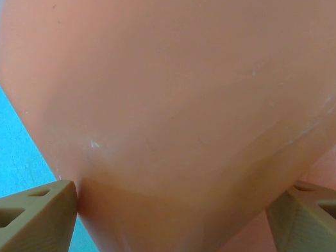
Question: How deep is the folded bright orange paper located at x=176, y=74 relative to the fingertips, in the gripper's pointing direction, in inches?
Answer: 0.2 in

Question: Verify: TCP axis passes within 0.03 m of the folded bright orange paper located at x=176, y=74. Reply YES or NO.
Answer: NO

